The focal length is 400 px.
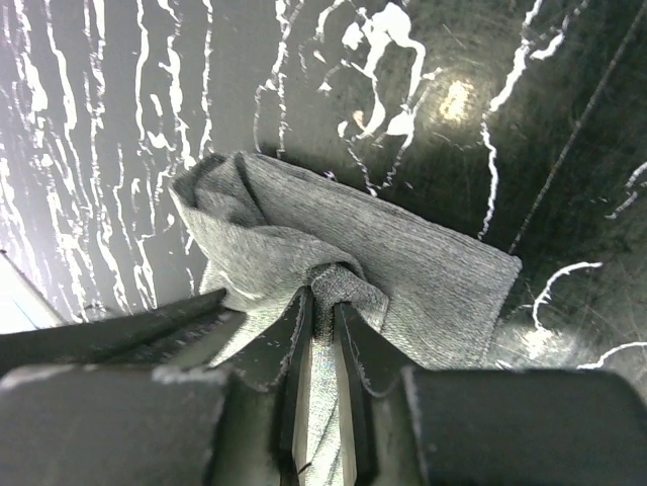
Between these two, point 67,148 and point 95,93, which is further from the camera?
point 67,148

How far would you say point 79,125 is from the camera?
27.8 centimetres

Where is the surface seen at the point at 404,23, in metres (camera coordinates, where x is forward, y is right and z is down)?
(0.121, 0.024, -0.069)

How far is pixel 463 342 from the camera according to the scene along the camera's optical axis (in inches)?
5.47

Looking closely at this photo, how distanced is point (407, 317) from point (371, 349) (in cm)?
5.8

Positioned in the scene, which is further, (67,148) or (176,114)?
(67,148)

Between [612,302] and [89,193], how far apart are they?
337mm

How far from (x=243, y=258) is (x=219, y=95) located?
3.31 inches

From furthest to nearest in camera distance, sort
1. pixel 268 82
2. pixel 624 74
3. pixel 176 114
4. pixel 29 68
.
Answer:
1. pixel 29 68
2. pixel 176 114
3. pixel 268 82
4. pixel 624 74

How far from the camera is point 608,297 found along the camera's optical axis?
11.2 centimetres

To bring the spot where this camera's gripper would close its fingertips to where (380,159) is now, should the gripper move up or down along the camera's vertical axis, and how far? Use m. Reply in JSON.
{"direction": "up", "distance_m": 0.051}

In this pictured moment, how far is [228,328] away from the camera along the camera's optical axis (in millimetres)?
139

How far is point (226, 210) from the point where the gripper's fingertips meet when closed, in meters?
0.05

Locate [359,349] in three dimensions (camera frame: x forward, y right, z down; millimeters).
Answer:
(88, 7, 23)

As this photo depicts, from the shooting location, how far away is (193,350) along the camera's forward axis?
124 mm

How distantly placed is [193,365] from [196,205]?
0.07m

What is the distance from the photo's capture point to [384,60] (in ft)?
0.42

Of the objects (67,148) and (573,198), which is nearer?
(573,198)

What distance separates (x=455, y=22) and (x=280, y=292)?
0.330 feet

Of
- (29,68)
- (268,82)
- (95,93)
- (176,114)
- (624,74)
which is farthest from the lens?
(29,68)

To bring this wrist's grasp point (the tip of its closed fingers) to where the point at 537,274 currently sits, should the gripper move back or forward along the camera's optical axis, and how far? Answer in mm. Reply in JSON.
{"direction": "back", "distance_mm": 27}

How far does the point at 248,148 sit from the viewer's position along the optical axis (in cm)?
18.1

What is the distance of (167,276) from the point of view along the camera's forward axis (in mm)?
274

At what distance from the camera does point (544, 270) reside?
120 millimetres

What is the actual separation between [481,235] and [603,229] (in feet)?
0.11

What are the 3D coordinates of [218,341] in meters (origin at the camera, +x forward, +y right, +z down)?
(0.135, -0.037, 0.032)

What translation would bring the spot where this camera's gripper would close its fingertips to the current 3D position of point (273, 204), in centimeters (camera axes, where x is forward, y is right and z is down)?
(1.7, -2.1, -3.8)
